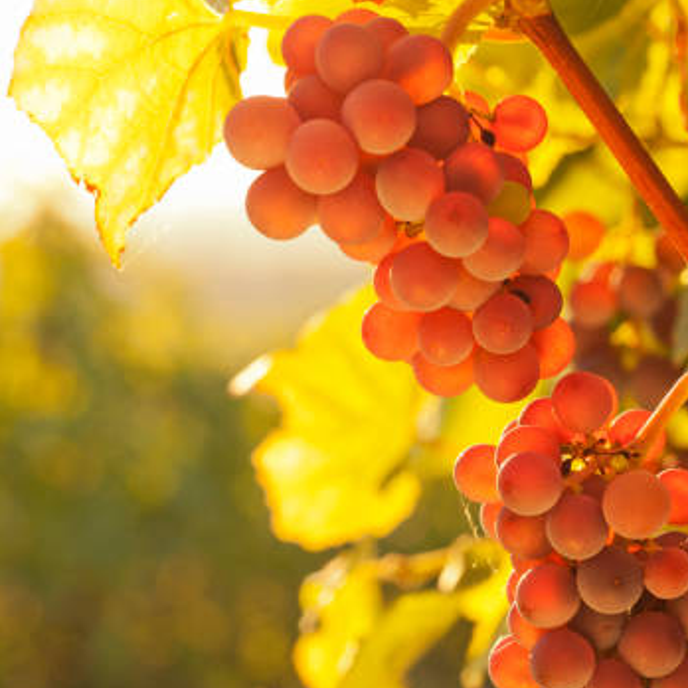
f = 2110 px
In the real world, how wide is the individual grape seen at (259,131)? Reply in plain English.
I'd say 1.7 centimeters.
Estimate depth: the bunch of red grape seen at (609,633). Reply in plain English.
Looks like 48.6 centimeters.
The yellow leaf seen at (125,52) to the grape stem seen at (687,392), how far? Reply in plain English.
16.0 centimeters or so.
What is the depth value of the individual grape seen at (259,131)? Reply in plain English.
Maybe 45.1 centimeters.
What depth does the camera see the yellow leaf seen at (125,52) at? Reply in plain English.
Depth: 51.3 centimeters.
